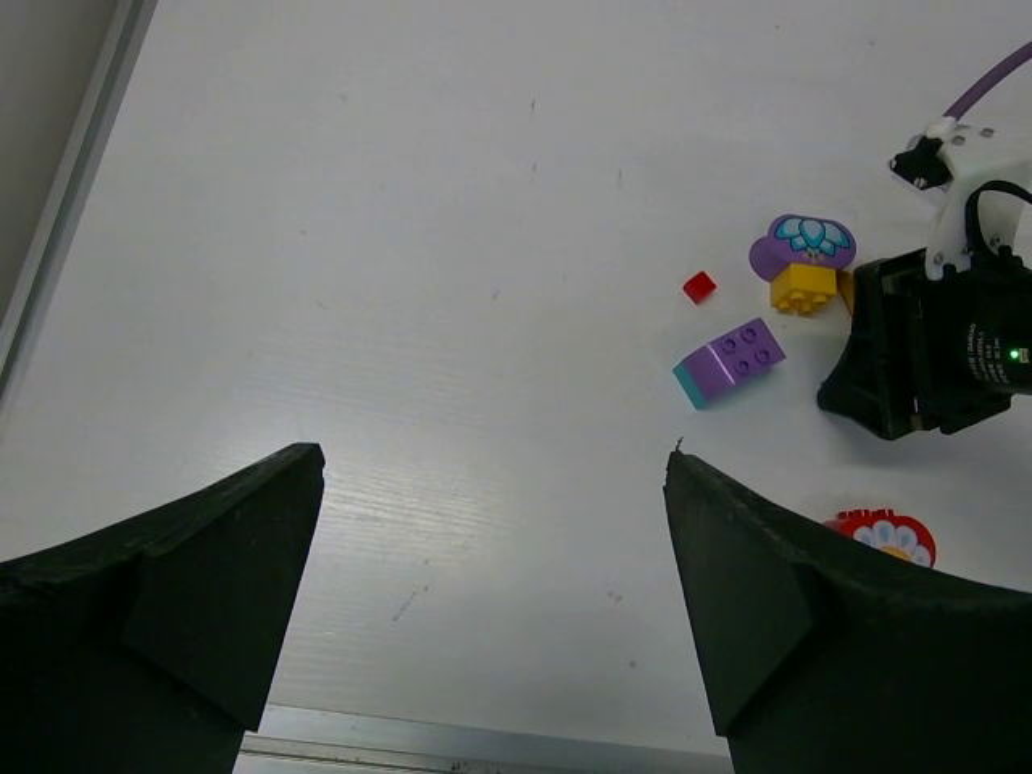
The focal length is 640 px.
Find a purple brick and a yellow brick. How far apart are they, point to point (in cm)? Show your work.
Purple brick: at (739, 355), depth ≈ 39.7 cm
Yellow brick: at (803, 289), depth ≈ 42.2 cm
Difference across the image ≈ 7.0 cm
Depth difference = 42.2 - 39.7 = 2.5 cm
Distance = sqrt(difference across the image^2 + depth difference^2) = sqrt(7.0^2 + 2.5^2) = 7.4 cm
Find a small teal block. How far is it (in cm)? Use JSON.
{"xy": [682, 374], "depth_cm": 42.0}
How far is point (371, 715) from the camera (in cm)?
36.2
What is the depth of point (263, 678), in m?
0.118
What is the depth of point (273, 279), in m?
0.427
